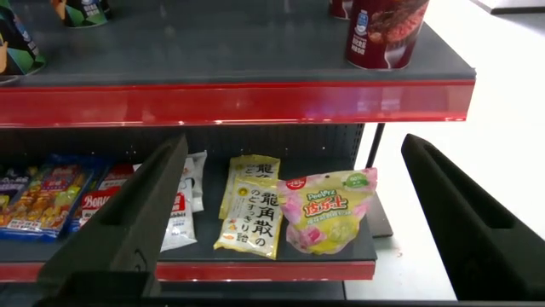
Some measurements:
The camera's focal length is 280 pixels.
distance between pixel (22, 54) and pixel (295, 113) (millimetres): 284
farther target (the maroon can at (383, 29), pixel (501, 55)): pixel (501, 55)
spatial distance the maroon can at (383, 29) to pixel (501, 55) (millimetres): 2614
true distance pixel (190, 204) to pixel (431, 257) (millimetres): 1046
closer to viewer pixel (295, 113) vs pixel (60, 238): pixel (295, 113)
